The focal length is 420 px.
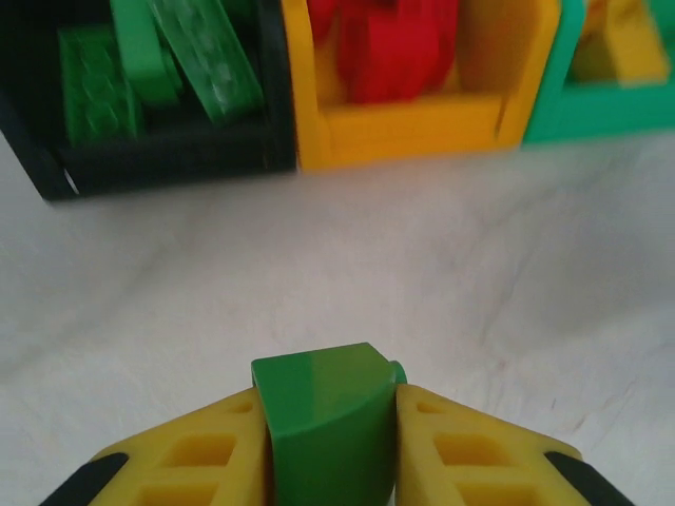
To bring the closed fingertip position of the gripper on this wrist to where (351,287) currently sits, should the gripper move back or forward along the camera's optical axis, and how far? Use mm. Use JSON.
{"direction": "forward", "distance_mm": 138}

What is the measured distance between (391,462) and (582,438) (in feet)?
0.672

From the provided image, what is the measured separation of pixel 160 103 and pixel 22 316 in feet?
0.436

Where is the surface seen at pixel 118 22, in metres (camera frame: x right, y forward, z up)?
(-0.107, 0.206, 0.117)

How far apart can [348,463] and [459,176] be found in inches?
8.11

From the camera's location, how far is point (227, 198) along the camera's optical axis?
232mm

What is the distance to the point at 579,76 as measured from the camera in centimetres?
25.6

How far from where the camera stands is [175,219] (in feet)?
0.745

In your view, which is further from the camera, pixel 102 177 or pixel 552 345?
pixel 552 345

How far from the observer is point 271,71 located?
173mm

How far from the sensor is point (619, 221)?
0.255 meters

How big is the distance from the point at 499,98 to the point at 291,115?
10.8 cm

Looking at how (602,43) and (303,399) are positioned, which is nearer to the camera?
(303,399)

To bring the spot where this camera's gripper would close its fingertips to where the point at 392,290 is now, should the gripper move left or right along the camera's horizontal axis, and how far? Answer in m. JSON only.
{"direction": "right", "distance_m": 0.034}

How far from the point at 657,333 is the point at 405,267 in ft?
0.520

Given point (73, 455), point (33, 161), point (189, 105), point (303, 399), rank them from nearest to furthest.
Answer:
point (303, 399)
point (33, 161)
point (73, 455)
point (189, 105)

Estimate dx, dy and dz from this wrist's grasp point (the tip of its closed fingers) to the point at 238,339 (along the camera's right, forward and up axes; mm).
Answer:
(-50, 127, -10)

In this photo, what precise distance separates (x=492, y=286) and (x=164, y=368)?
18.6 cm

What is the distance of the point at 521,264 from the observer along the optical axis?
9.60 inches

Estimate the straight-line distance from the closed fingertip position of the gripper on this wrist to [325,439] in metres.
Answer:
0.019

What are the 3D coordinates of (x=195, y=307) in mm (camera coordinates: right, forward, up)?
(-72, 220, -28)

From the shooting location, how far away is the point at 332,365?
93mm

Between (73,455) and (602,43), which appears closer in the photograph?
(73,455)

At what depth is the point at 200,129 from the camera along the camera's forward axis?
190 millimetres

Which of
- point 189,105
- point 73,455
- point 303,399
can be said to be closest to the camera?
point 303,399

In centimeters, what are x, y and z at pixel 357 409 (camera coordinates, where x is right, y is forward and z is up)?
(0.5, 7.7, -2.9)

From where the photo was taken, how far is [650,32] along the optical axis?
0.787 feet
